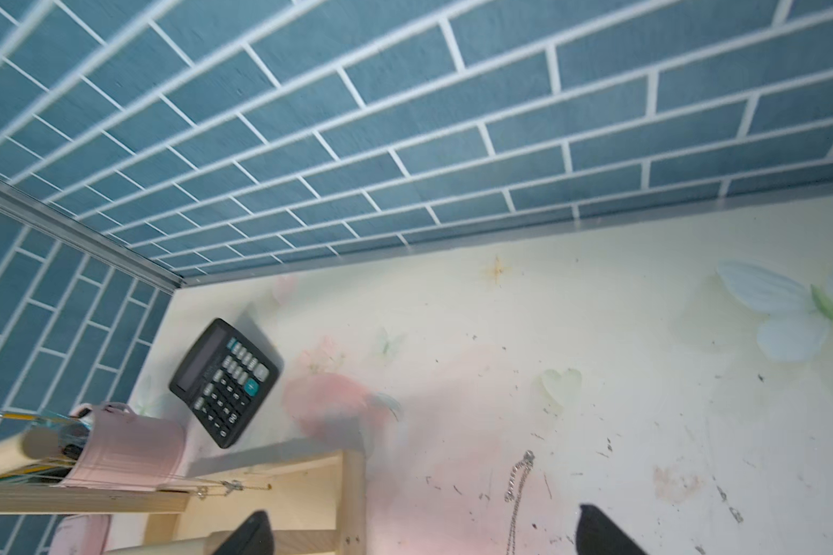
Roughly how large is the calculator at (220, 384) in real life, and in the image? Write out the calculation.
Real size ≈ 12.0 cm
Edge pixels: (196, 416), (252, 344)
Apparent size = √((252 − 196)² + (416 − 344)²) = 91 px
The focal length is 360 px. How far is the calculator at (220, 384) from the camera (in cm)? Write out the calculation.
Distance = focal length × real size ÷ apparent size = 360 × 12.0 ÷ 91 = 47.5 cm
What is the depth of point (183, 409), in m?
0.56
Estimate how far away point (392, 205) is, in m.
0.44
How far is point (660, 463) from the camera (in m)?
0.27
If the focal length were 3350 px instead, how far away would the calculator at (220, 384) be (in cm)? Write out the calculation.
Distance = focal length × real size ÷ apparent size = 3350 × 12.0 ÷ 91 = 441.8 cm
